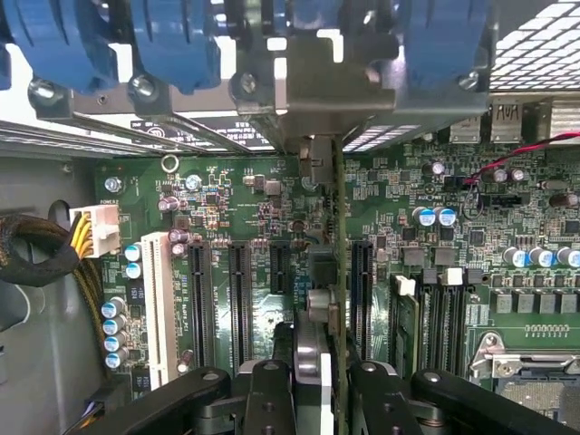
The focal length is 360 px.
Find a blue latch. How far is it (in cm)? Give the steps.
Position in the image: (172, 36)
Edges: (138, 47), (217, 47)
Size in pixels = 217 - 138 = 79 px
Actual size: about 1.2 cm
Depth = focal length * actual size / size in pixels = 360 * 1.2 / 79 = 5.5 cm
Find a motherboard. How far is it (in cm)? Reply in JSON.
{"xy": [236, 207], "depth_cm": 18.1}
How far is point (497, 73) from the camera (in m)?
0.113
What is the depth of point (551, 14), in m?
0.073
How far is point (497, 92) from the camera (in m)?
0.136
